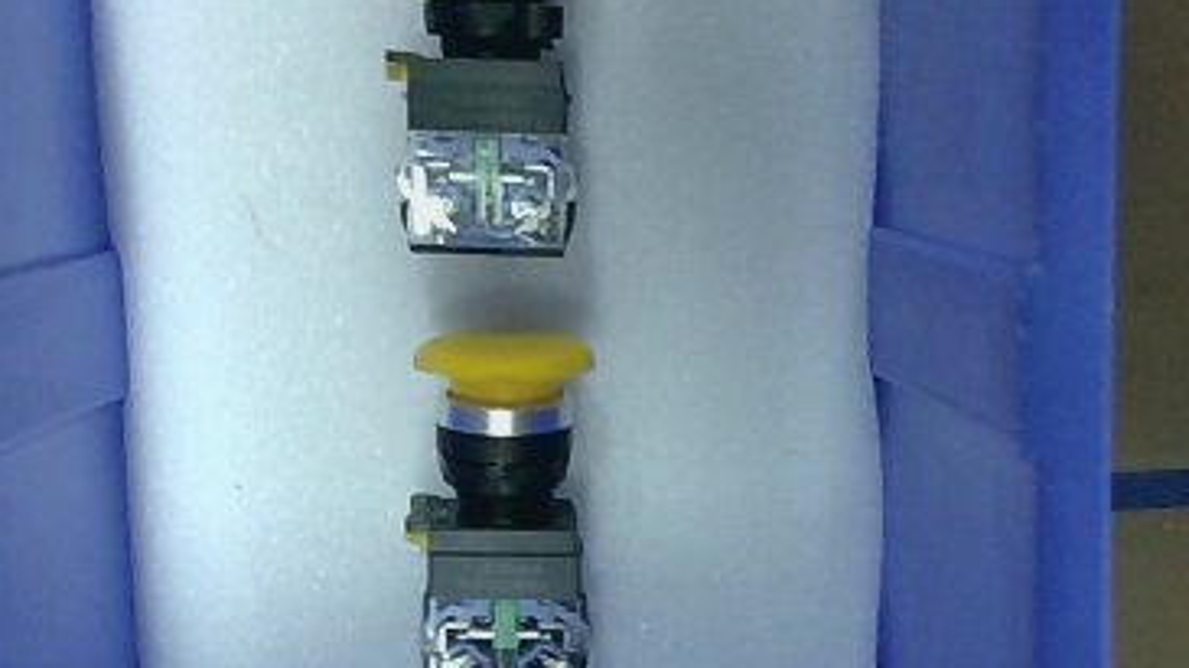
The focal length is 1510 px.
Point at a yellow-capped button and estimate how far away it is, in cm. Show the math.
Position in the image: (493, 366)
Opposite edges: (421, 369), (587, 369)
Size in the image = 587 − 421 = 166 px
True size ≈ 3.5 cm
Depth = focal length × true size / size in the image = 1510 × 3.5 / 166 = 31.8 cm
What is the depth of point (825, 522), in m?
0.347
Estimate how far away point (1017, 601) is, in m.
0.249
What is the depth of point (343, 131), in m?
0.334
